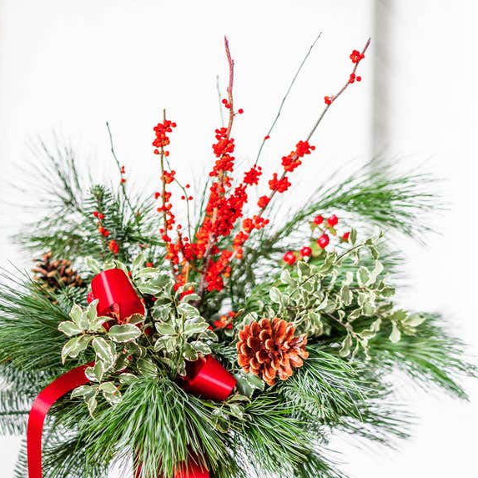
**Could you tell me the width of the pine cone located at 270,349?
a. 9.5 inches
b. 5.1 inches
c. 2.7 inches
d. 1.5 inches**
c

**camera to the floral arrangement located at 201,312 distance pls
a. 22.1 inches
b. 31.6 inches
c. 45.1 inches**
c

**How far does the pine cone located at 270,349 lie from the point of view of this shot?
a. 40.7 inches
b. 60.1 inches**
a

